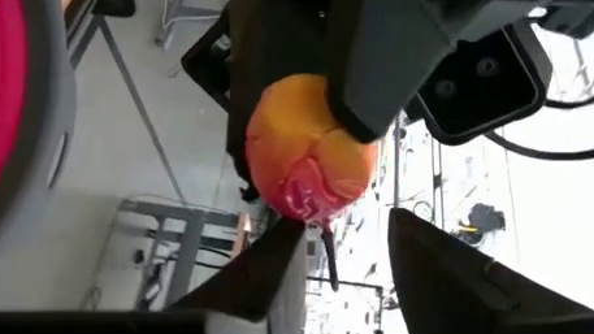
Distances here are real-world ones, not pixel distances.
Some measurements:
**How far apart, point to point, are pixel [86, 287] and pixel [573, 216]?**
3.212 meters

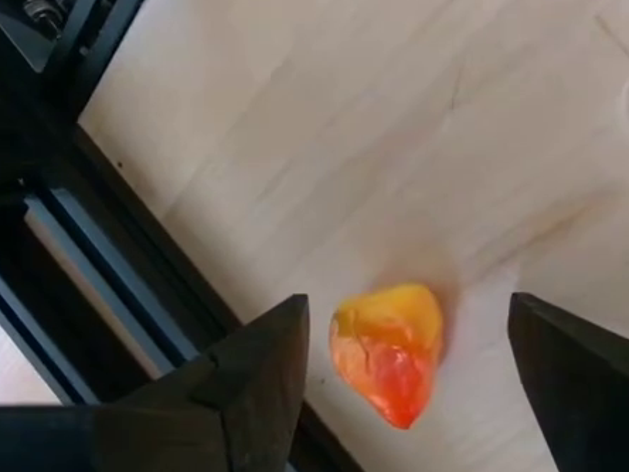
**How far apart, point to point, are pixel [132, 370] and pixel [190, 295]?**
0.043 meters

